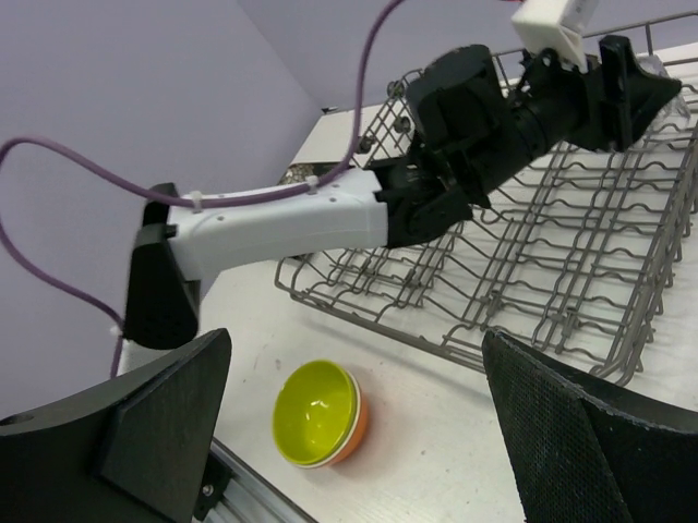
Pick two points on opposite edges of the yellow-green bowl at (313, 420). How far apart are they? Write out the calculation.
Physical size ≈ 11.2 cm
Opposite edges: (284, 457), (343, 370)
Size in the image = sqrt((343 - 284)^2 + (457 - 370)^2) = 105 px
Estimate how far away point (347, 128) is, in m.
0.92
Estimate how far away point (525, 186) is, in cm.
55.4
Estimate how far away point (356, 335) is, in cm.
58.3
